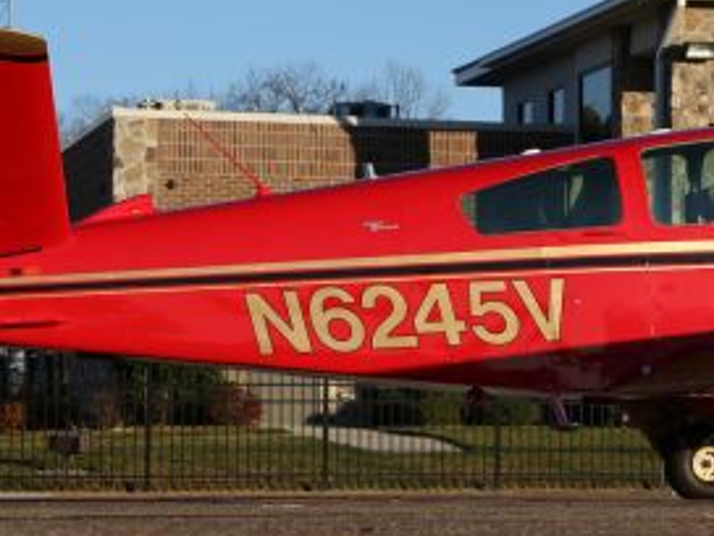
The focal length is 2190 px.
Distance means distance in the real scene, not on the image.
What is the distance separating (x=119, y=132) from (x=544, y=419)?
1462cm

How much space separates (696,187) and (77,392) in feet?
36.6

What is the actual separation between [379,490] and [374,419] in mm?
2974

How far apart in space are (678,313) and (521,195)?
1243 millimetres

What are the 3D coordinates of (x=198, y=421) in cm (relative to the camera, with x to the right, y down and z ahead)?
(-167, 162, 2331)

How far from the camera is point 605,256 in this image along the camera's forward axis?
13.6 meters

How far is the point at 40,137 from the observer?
542 inches

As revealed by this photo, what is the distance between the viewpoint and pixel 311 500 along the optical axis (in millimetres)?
18651

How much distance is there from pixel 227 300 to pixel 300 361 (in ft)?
2.01

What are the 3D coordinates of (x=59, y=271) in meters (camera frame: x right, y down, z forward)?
(-1.84, 0.02, 13.74)

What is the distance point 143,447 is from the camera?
23281mm

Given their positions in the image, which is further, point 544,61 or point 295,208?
point 544,61

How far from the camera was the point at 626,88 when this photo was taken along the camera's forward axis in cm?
3635

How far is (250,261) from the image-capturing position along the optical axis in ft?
45.2

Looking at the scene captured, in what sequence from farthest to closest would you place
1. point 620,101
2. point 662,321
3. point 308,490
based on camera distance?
1. point 620,101
2. point 308,490
3. point 662,321

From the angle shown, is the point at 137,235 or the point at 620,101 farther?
the point at 620,101

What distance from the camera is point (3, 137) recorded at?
13788 mm

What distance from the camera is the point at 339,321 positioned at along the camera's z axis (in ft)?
45.4

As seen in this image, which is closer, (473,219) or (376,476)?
(473,219)

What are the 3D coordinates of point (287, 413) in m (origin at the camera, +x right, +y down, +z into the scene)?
(-0.76, 1.60, 24.11)

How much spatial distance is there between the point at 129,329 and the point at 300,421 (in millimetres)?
10562

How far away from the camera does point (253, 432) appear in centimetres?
2335

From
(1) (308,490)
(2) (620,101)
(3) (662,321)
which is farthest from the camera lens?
(2) (620,101)
